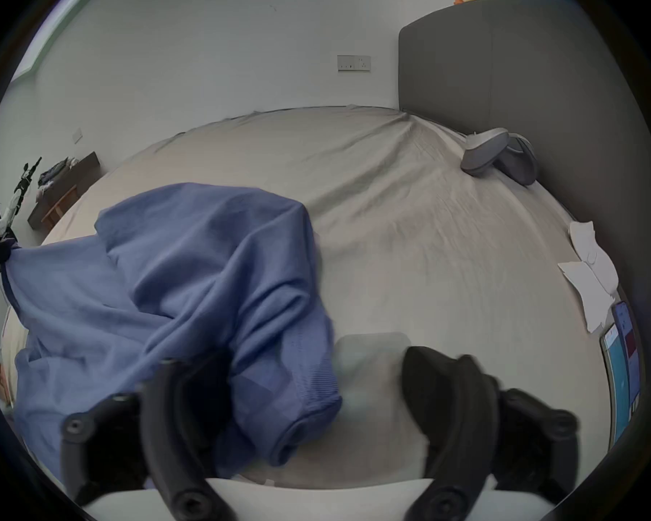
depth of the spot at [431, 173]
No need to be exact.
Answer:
Approx. 25 cm
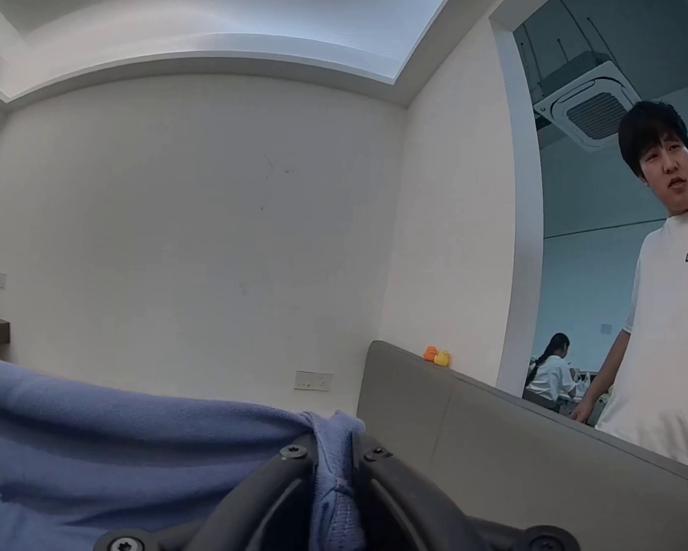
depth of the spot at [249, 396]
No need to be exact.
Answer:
Approx. 119 cm
